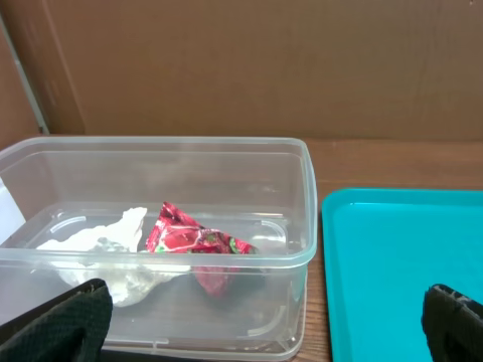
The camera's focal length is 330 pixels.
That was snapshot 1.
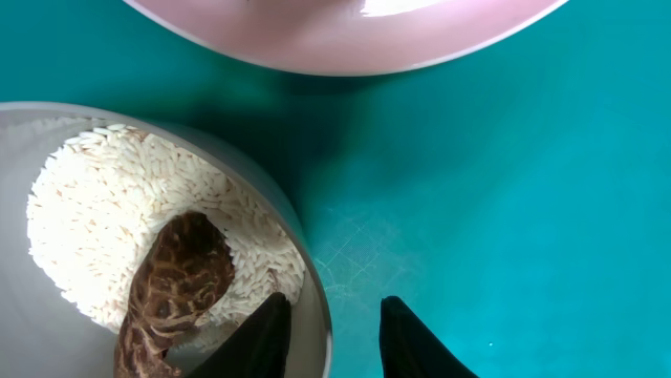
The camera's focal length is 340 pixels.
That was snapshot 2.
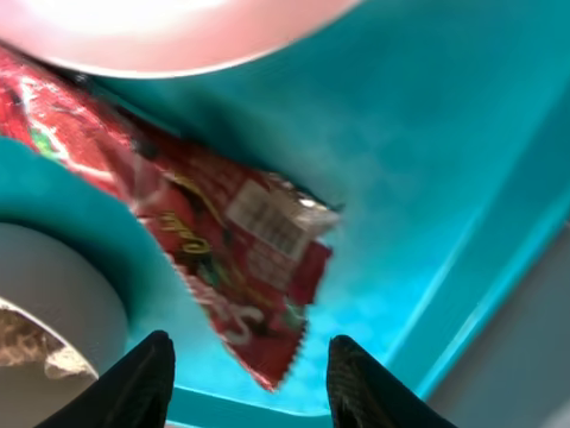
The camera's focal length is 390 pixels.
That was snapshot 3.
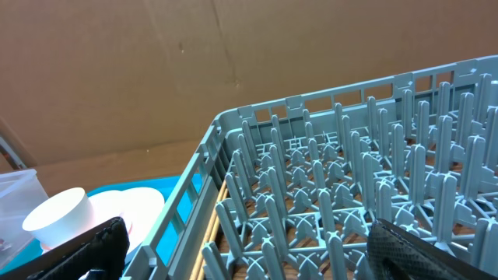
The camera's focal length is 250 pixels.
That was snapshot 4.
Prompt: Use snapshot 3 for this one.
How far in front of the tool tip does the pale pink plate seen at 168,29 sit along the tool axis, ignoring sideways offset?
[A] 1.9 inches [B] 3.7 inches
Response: A

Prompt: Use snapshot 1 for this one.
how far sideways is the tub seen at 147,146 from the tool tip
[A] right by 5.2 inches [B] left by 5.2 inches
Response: B

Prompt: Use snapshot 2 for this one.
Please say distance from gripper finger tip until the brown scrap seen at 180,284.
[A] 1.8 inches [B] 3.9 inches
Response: A

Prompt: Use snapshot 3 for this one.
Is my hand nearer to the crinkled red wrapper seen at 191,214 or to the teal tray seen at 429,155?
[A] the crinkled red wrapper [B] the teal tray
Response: A

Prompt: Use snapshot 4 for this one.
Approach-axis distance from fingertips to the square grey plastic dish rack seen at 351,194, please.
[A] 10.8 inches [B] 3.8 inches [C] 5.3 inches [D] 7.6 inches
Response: D

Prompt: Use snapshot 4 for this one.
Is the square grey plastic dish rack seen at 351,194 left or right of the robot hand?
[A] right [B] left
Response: A

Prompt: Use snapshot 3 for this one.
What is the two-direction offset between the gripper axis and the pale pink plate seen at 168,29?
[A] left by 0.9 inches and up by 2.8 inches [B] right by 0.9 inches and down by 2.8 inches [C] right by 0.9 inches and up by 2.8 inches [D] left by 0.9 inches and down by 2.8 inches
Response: A

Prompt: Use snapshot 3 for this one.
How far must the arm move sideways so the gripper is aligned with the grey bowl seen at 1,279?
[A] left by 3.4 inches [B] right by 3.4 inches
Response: A

